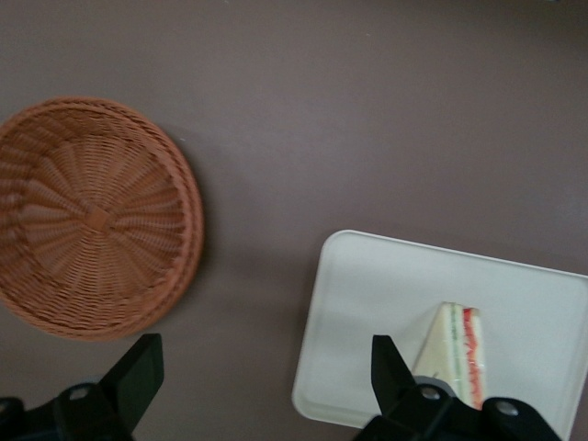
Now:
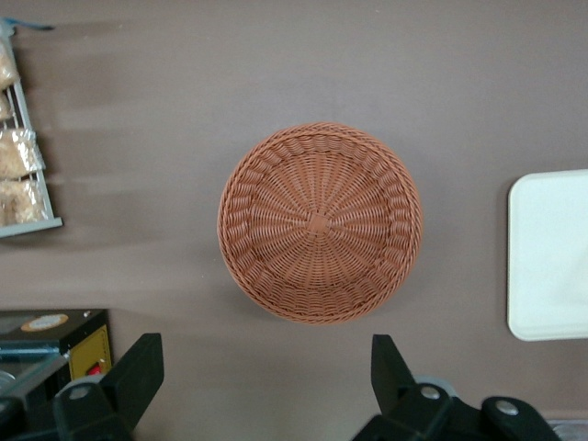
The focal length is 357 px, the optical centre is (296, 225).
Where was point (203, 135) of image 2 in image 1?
out of view
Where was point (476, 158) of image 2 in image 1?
[298, 195]
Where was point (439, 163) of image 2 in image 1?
[256, 189]
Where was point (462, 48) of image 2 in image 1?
[308, 69]
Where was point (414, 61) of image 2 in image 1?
[253, 68]
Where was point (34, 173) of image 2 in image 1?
out of view
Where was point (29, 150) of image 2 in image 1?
out of view
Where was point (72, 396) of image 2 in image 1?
on the gripper
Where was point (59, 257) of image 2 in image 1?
out of view
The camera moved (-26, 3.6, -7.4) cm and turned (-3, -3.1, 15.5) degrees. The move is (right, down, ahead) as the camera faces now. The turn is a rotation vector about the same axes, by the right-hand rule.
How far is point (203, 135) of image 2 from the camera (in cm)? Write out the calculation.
Same point in image 1: out of view, so can't triangulate
Estimated depth ≈ 55.3 cm
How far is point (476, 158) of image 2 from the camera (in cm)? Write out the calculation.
Same point in image 1: (298, 195)
Lens distortion: small
With the camera's turn undone = (298, 195) rotated by (3, 3.1, -15.5) degrees = (306, 174)
Parallax in x = 306 − 476 = -170 px
Pixels from centre = 306 − 296 = 10 px
Depth = (focal length × move right − pixels from centre × move ahead) / parallax = (357 × (-26) − 10 × (-7.4)) / (-170) = (-9282 − (-74)) / (-170) = -9208 / (-170) = 54.2 cm
